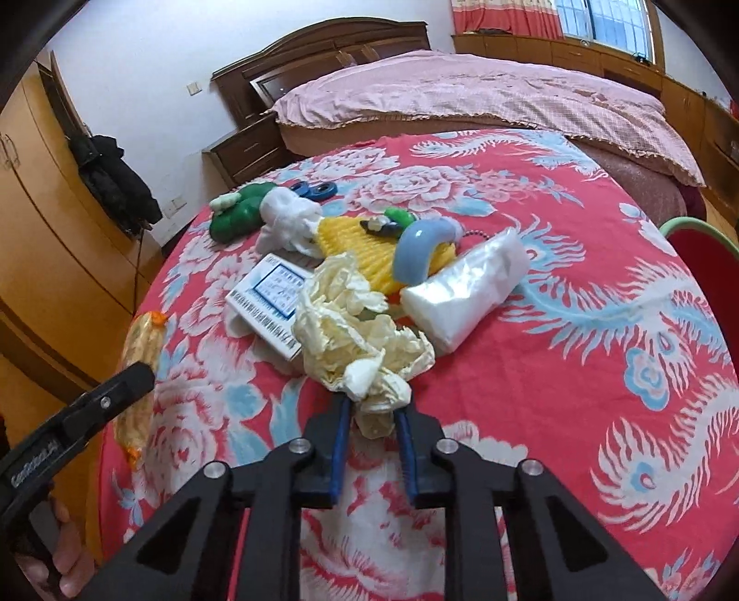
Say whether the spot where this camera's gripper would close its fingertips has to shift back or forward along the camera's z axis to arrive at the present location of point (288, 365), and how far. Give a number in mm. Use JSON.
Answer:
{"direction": "forward", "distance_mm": 33}

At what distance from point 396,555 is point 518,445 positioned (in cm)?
7.1

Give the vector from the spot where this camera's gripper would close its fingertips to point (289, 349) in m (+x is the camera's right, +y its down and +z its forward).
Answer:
(-0.043, -0.022, 0.014)

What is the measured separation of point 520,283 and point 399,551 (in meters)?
0.15

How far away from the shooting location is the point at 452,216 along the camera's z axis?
0.657 feet

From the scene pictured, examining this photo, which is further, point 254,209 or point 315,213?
point 254,209

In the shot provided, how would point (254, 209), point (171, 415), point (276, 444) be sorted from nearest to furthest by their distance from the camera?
1. point (276, 444)
2. point (171, 415)
3. point (254, 209)

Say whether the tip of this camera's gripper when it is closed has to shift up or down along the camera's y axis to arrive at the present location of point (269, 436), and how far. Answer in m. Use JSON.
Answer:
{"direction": "down", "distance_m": 0.026}

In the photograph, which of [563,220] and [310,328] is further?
[563,220]

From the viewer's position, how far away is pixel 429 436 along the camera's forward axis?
0.09m

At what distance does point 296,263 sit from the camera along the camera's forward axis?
0.21 m

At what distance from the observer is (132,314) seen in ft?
2.22

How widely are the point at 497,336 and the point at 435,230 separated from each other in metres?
0.06

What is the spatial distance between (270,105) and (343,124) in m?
0.89

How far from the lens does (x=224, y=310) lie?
211 millimetres

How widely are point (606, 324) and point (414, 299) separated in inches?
4.43

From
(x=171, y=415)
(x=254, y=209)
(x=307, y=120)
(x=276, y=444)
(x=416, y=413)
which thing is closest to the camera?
(x=416, y=413)

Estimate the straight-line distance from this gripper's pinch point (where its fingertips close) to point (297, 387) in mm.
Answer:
48

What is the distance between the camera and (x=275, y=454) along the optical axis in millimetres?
73

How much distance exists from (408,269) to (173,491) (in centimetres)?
20.2

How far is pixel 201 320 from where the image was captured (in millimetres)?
214

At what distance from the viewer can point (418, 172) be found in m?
0.26

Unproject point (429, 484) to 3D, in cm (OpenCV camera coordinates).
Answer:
(1.6, 4.5, 6.8)

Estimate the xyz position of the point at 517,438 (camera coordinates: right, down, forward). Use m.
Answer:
(0.065, 0.051, 0.105)

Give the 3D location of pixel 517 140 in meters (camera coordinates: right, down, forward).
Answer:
(0.182, -0.223, 0.263)

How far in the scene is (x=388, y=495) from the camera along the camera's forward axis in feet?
0.35
